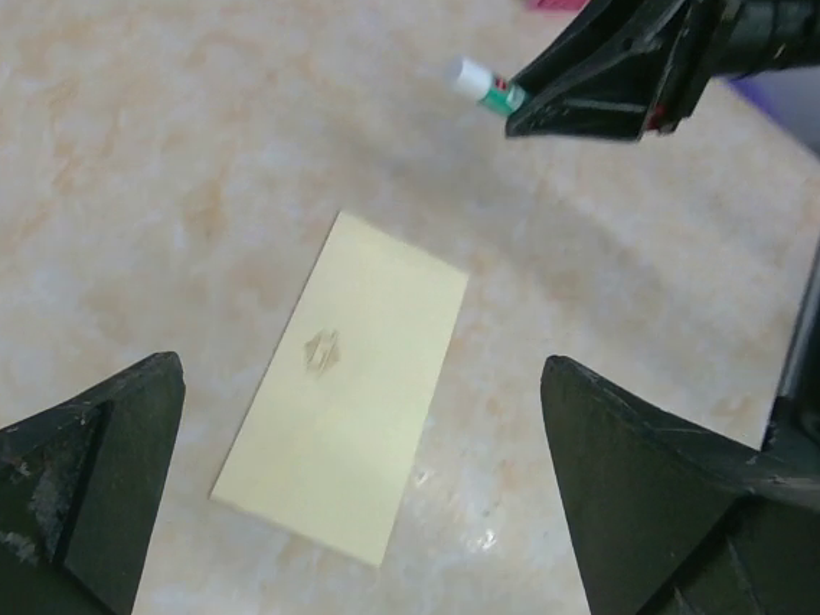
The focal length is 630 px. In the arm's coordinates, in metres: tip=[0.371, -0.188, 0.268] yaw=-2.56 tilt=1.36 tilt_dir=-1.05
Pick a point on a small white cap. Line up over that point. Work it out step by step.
Small white cap: at (467, 75)
Spot straight below the gripper: (236, 517)
Offset right in the picture ≈ 0.090 m
Offset up in the picture ≈ 0.219 m
Picture right, in the arm's axes = (cos(yaw), sin(yaw)) = (cos(-2.56), sin(-2.56)) = (-0.836, -0.549)
Picture up, in the arm's axes = (-sin(yaw), cos(yaw)) = (0.549, -0.836)
Move = offset right * picture right + offset up * picture up = 0.090 * (-0.836, -0.549) + 0.219 * (0.549, -0.836) = (0.045, -0.232) m
Goal = tip + move = (0.371, -0.188) + (0.045, -0.232) = (0.416, -0.420) m
Length of the move = sqrt(0.045^2 + (-0.232)^2) = 0.236 m
Already lined up (within 0.02 m)? 0.236 >= 0.02, so no
